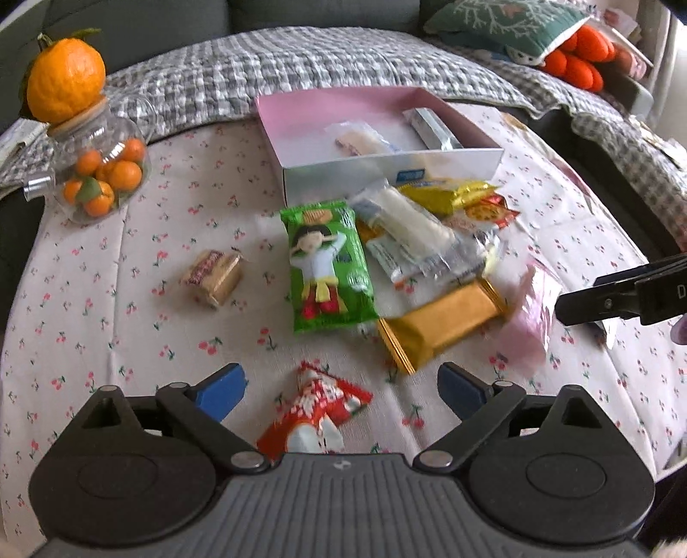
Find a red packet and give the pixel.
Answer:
(313, 412)

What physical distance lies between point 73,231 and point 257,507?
39.6 centimetres

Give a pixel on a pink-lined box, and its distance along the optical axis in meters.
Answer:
(386, 165), 0.276 meters

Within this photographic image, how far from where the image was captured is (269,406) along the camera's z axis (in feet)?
0.614

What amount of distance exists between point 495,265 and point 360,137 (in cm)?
20.1

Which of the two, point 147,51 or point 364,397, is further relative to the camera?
point 147,51

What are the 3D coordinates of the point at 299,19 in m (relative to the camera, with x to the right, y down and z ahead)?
(-0.108, -0.728, 0.618)

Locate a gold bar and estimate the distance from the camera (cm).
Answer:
(442, 322), 20.6 cm

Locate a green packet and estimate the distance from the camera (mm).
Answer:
(326, 266), 196 mm

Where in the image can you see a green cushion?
(507, 21)

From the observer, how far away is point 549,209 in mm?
313

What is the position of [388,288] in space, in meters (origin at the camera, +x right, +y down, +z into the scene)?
(0.036, -0.002, 0.238)

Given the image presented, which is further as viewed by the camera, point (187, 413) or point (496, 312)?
point (496, 312)

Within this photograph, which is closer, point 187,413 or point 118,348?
point 187,413

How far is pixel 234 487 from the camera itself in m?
0.050

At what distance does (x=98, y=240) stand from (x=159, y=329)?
0.516 ft

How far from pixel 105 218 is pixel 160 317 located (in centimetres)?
17.8

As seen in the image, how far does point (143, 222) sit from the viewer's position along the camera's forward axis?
28.2 centimetres

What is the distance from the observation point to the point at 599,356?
20.3cm

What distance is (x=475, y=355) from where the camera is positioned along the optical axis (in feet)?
0.675

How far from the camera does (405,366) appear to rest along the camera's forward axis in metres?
0.192

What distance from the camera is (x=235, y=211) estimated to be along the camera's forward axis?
0.946 ft

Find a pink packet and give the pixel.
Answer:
(533, 309)
